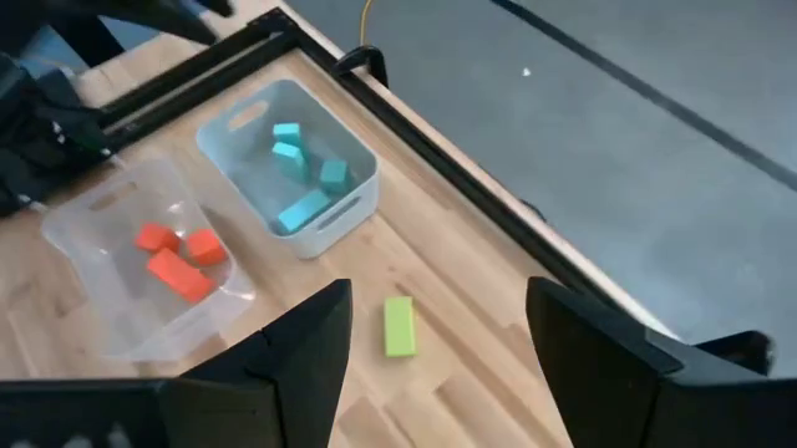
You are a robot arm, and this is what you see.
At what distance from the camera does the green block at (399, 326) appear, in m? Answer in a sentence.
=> The distance between the lens and the green block at (399, 326) is 0.424 m.
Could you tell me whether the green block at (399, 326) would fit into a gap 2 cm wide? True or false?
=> false
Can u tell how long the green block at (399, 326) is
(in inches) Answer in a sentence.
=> Lengthwise, the green block at (399, 326) comes in at around 2.5 in.
